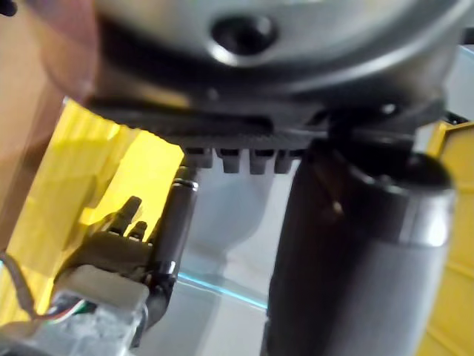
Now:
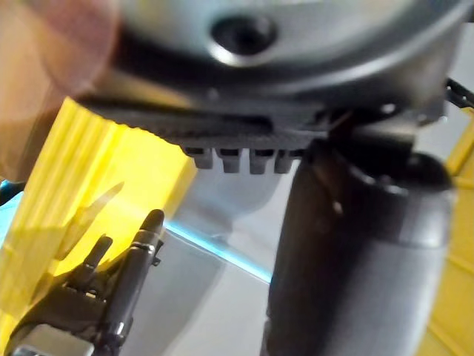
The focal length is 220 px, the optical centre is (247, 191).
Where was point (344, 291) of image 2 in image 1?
on the gripper
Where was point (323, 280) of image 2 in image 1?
on the gripper
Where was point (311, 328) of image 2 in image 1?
on the gripper
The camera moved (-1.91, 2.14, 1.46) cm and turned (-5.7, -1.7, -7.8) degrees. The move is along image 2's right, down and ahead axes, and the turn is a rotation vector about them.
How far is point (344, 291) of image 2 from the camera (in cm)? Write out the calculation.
Same point in image 1: it moves with the camera, so can't triangulate
Estimated depth ≈ 4.9 cm
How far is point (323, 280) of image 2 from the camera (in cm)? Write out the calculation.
Same point in image 1: it moves with the camera, so can't triangulate
Estimated depth ≈ 5.3 cm
